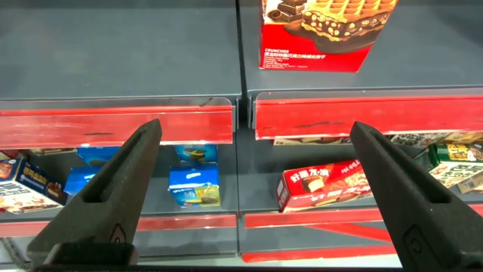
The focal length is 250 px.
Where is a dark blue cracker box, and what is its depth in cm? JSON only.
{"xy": [193, 187], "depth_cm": 47.8}
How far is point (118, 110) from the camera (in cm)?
21.8
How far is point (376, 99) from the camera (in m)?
0.225
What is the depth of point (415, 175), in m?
0.085
